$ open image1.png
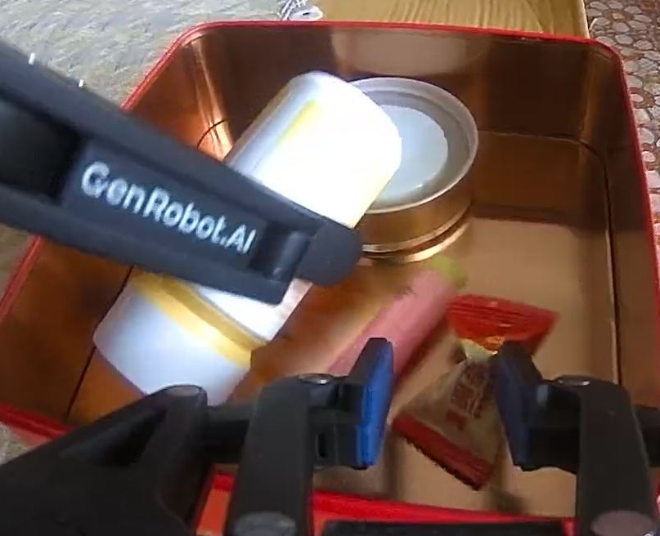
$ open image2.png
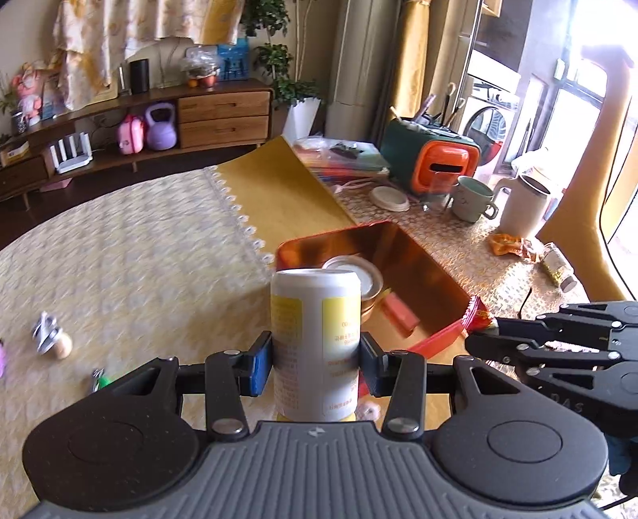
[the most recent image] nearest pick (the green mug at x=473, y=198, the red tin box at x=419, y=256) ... The red tin box
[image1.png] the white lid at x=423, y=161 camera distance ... 224 mm
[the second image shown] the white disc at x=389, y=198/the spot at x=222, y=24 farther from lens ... The spot at x=222, y=24
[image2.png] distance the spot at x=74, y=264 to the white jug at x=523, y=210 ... 826 mm
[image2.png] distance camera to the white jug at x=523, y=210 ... 510 mm
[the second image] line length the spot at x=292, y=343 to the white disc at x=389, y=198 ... 516 mm
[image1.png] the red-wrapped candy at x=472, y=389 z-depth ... 161 mm
